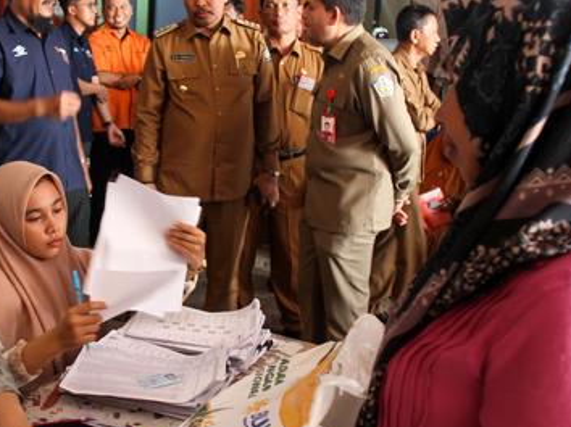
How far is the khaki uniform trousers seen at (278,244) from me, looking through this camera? Approximately 4.32 meters.
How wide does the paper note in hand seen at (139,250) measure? Approximately 0.20 meters.
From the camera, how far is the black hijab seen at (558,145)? 1.33 meters, roughly.
